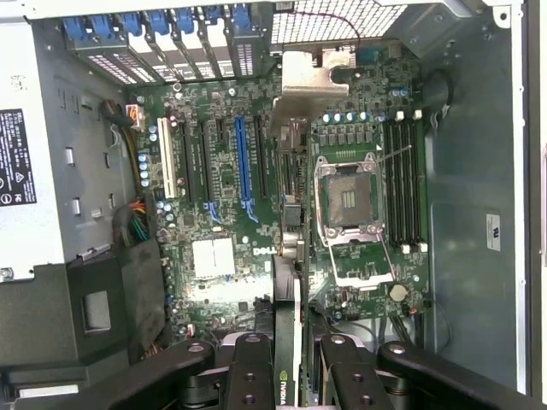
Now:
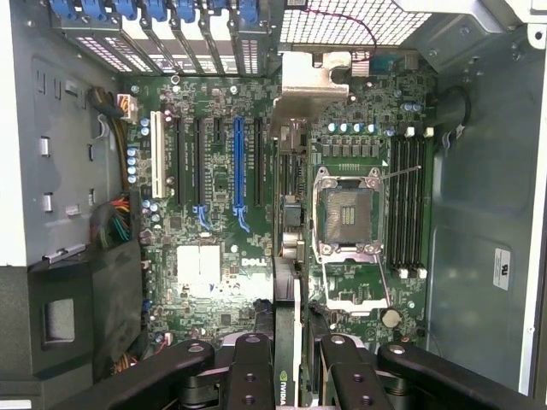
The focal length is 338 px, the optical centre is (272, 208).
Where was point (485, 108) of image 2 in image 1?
[465, 87]
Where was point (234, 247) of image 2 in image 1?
[245, 238]
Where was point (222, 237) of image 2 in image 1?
[233, 230]
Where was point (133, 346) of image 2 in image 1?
[160, 337]
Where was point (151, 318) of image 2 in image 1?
[174, 311]
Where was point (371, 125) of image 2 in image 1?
[363, 113]
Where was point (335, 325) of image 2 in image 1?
[346, 303]
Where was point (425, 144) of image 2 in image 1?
[415, 126]
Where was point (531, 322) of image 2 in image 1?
[521, 275]
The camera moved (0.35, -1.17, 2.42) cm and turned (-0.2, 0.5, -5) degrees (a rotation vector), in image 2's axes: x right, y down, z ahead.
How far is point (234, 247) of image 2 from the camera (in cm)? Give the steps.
Same point in image 1: (245, 238)
Lens distortion: small
Without the rotation = (245, 238) rotated by (0.2, -0.5, 5) degrees = (240, 234)
Parallax in y = 234 - 247 = -13 px
Pixels from centre = 234 - 208 = 26 px
Depth = (focal length · move down - pixels from centre · move ahead) / parallax = (338 · (-1.17) - 26 · 2.42) / (-13) = (-395.46 - 62.92) / (-13) = -458.38 / (-13) = 35.3 cm
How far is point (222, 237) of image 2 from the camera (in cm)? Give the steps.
Same point in image 1: (233, 230)
Lens distortion: small
Without the rotation = (233, 230) rotated by (0.2, -0.5, 5) degrees = (228, 225)
Parallax in y = 225 - 237 = -12 px
Pixels from centre = 225 - 208 = 17 px
Depth = (focal length · move down - pixels from centre · move ahead) / parallax = (338 · (-1.17) - 17 · 2.42) / (-12) = (-395.46 - 41.14) / (-12) = -436.6 / (-12) = 36.4 cm
